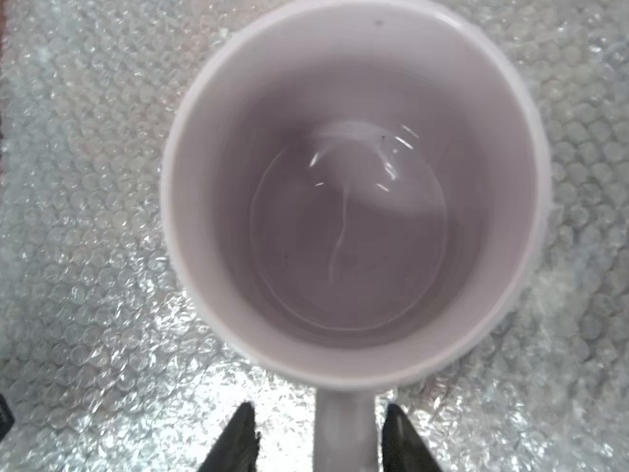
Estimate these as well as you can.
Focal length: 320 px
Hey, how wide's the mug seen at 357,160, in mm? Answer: about 86 millimeters
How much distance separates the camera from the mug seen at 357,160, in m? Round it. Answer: about 0.14 meters
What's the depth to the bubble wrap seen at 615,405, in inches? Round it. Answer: about 6 inches
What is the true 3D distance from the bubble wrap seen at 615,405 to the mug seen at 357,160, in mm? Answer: about 152 millimeters
